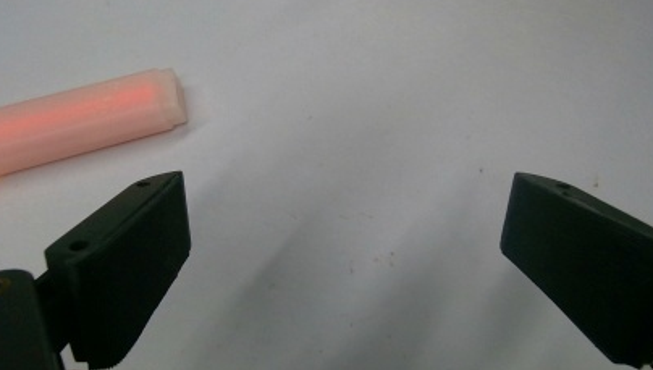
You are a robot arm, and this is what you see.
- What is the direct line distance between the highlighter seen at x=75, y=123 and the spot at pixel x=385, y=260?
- 13.1 centimetres
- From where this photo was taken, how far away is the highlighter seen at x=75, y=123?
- 13.5 centimetres
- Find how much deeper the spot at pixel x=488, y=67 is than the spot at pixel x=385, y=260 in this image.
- 3.2 centimetres
